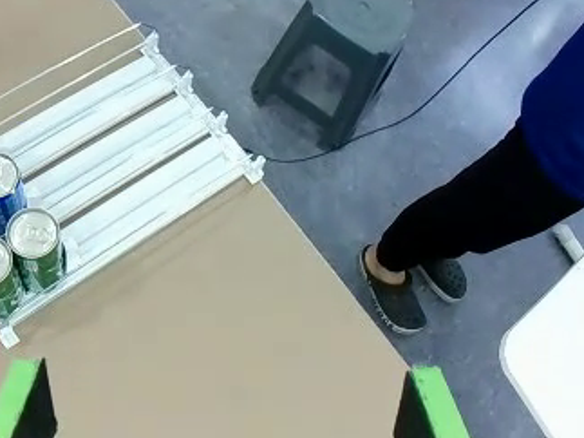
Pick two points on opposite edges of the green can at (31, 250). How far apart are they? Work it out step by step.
Actual size ≈ 4.9 cm
Edge pixels: (14, 258), (60, 237)
Size in the image = sqrt((60 - 14)^2 + (258 - 237)^2) = 51 px
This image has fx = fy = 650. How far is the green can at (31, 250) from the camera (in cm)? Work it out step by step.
Distance = focal length * actual size / size in the image = 650 * 4.9 / 51 = 62.5 cm
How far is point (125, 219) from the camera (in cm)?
77.3
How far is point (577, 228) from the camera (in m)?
1.99
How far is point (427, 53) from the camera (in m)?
2.15
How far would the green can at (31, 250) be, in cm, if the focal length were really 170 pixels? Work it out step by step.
Distance = focal length * actual size / size in the image = 170 * 4.9 / 51 = 16.3 cm
